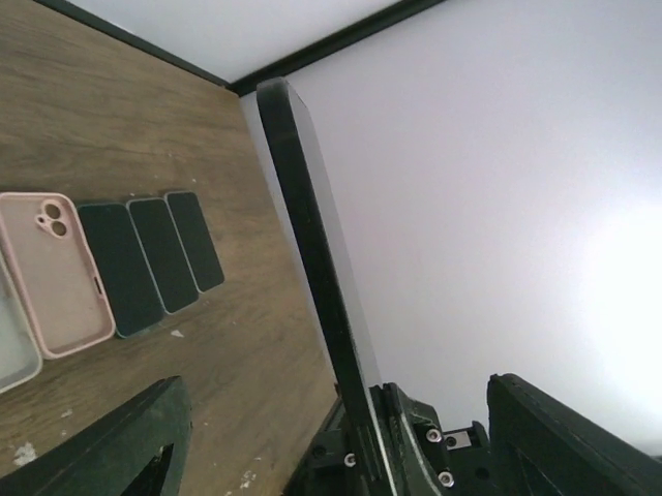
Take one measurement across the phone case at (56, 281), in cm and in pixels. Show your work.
Actual size ≈ 15.3 cm
Edges: (25, 193), (81, 348)
Size in the image = √((81 - 25)² + (348 - 193)²) = 165 px
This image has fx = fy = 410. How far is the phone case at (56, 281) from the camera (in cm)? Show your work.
Distance = focal length × actual size / size in the image = 410 × 15.3 / 165 = 38.0 cm
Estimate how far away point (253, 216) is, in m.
0.78
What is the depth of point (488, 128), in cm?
80.6
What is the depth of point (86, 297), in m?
0.40
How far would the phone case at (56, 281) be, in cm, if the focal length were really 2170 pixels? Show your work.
Distance = focal length × actual size / size in the image = 2170 × 15.3 / 165 = 201.2 cm
